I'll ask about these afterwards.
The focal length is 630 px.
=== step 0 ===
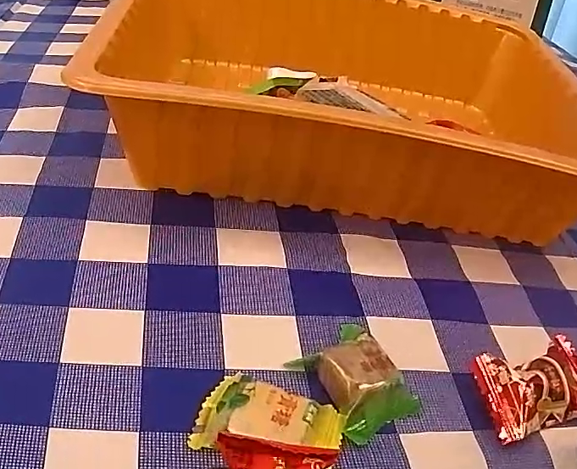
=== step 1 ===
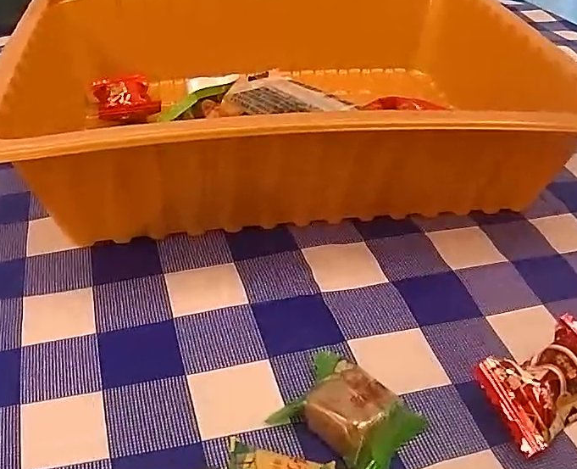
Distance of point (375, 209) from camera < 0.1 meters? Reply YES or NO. NO
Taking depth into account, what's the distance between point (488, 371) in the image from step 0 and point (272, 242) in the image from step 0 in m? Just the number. 0.107
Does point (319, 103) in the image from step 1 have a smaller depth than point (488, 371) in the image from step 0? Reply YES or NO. NO
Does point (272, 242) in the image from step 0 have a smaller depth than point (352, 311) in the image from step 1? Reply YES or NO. NO
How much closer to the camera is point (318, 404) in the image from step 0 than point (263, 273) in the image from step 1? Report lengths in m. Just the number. 0.040
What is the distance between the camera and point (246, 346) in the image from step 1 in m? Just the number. 0.212
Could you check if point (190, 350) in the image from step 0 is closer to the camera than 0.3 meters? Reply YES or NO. YES
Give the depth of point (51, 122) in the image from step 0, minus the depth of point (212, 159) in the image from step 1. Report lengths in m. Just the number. 0.099
